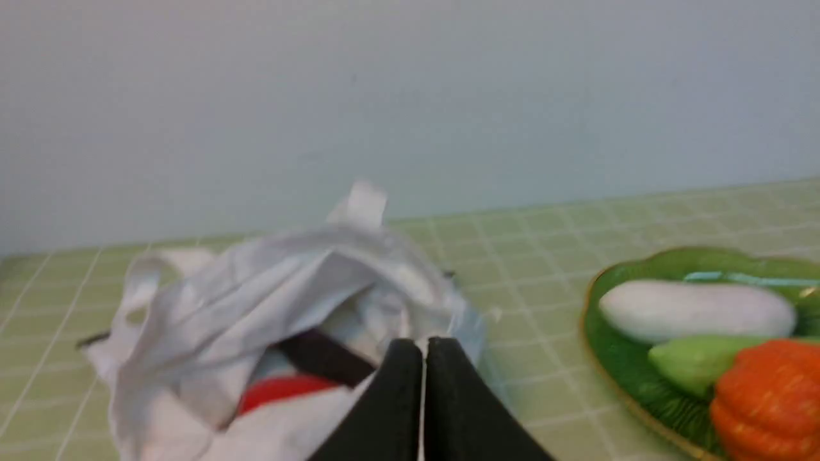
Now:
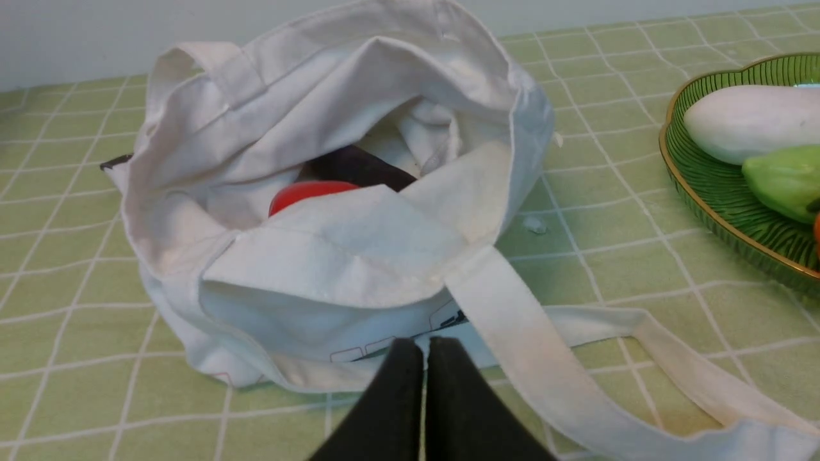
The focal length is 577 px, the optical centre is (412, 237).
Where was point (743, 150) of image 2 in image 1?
[650, 335]
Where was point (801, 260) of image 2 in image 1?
[706, 436]
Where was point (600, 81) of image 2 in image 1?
[530, 260]
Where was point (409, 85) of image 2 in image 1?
[365, 277]
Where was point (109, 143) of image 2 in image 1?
[83, 315]
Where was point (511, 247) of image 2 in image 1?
hidden
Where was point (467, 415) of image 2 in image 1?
on the gripper
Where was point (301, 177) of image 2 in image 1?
[266, 357]
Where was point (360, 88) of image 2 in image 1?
[323, 279]
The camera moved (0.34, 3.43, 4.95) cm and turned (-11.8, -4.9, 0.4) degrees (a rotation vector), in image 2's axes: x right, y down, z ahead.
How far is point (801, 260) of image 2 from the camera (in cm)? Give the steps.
In image 1: (706, 436)
Lens distortion: small
Without the rotation = (706, 436) rotated by (11.8, 4.9, -0.4) degrees = (756, 314)
Parallax in y = 314 - 260 = 54 px
Pixels from centre = 314 - 237 = 77 px
Depth = (focal length × move down - pixels from centre × move ahead) / parallax = (577 × 3.43 - 77 × 4.95) / 54 = (1979.11 - 381.15) / 54 = 1597.96 / 54 = 29.6 cm
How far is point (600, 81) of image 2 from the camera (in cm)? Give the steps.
In image 1: (530, 260)
Lens distortion: small
Without the rotation = (530, 260) rotated by (11.8, 4.9, -0.4) degrees = (584, 138)
Parallax in y = 138 - 81 = 57 px
Pixels from centre = 138 - 237 = -99 px
Depth = (focal length × move down - pixels from centre × move ahead) / parallax = (577 × 3.43 - (-99) × 4.95) / 57 = (1979.11 - (-490.05)) / 57 = 2469.16 / 57 = 43.3 cm
